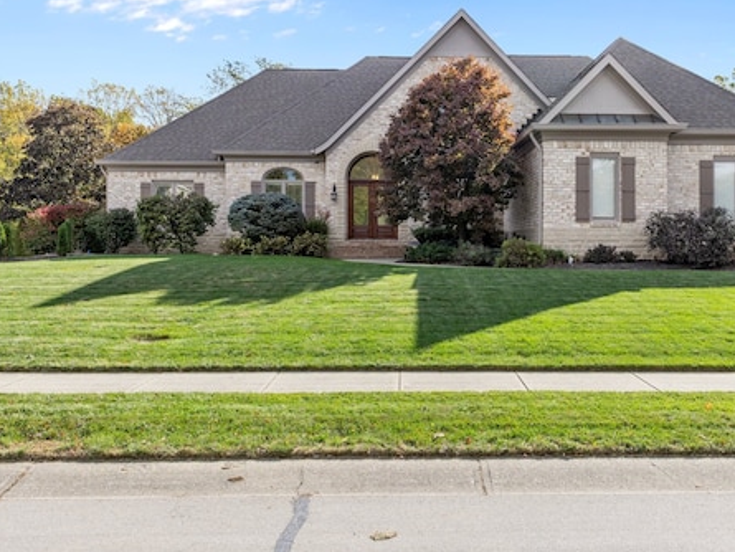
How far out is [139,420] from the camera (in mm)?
5823

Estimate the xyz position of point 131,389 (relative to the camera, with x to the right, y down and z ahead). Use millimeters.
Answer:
(-2522, 1209, 7207)

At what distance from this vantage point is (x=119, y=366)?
836cm

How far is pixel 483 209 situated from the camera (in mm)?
17368

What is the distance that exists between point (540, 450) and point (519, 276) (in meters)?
8.42

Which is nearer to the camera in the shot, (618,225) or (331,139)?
(618,225)

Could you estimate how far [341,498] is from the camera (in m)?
4.38

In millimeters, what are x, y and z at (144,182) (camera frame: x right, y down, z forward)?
(-8166, -3478, 24269)

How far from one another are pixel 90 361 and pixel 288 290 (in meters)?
4.43

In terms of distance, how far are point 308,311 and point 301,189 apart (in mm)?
12813

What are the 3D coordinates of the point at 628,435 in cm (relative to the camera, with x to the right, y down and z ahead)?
(217, 133, 515)

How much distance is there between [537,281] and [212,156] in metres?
15.1

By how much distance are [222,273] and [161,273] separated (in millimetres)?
1293

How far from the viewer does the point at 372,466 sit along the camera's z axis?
484 cm

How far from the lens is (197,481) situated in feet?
15.5

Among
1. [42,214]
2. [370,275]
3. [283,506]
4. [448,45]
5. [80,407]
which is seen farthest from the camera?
[42,214]

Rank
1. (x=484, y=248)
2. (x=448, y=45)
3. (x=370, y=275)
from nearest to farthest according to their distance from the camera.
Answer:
1. (x=370, y=275)
2. (x=484, y=248)
3. (x=448, y=45)

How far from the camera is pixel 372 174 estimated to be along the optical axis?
22.4m

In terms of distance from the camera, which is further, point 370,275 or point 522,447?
point 370,275

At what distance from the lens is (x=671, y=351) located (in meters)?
8.37

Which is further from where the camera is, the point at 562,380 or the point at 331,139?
the point at 331,139

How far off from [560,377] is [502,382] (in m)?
0.80

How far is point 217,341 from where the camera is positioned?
30.6ft
